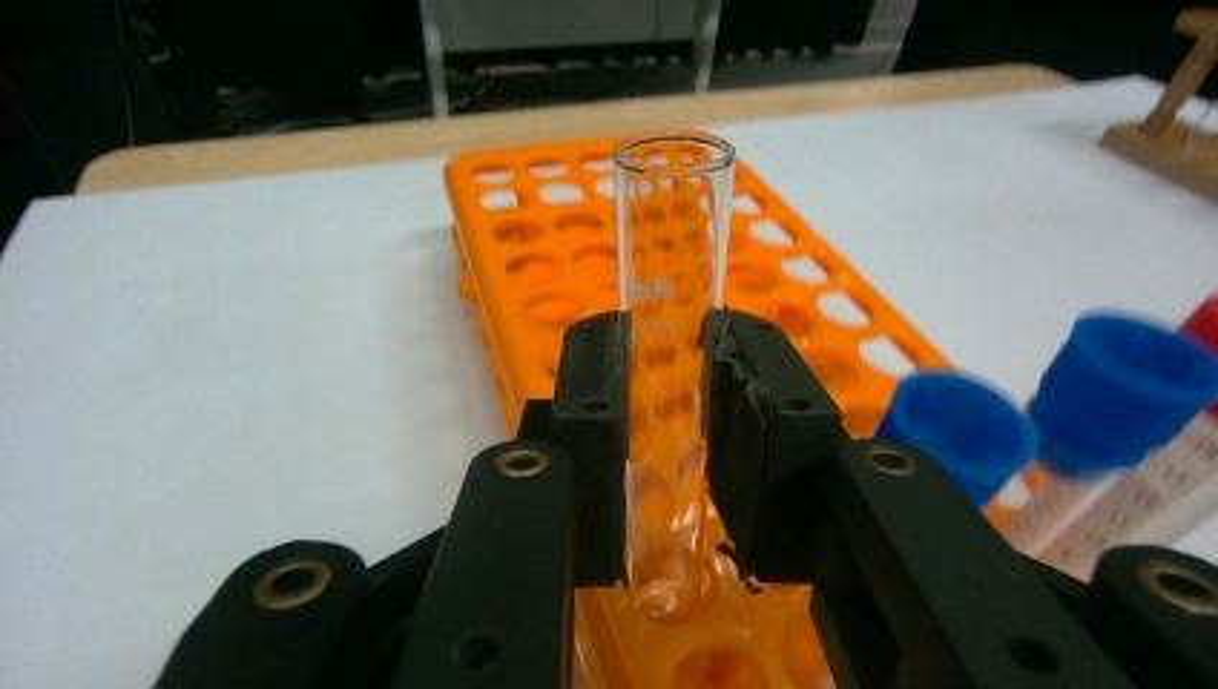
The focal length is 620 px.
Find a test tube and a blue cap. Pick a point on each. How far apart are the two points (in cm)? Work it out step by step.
Test tube: at (665, 423), depth ≈ 8.4 cm
Blue cap: at (1130, 377), depth ≈ 7.3 cm
Offset in the image plane ≈ 5.4 cm
Depth offset = 8.4 − 7.3 = 1.1 cm
Distance = √(offset in the image plane² + depth offset²) = √(5.4² + 1.1²) = 5.5 cm
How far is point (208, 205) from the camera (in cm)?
30.4
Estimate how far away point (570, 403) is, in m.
0.078
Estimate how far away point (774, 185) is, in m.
0.356
